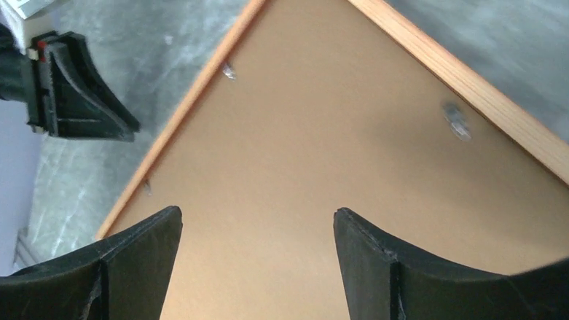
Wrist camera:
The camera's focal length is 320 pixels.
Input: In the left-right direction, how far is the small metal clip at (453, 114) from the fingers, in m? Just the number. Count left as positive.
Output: -0.129
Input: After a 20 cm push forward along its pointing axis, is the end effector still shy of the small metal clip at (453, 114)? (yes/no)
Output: no
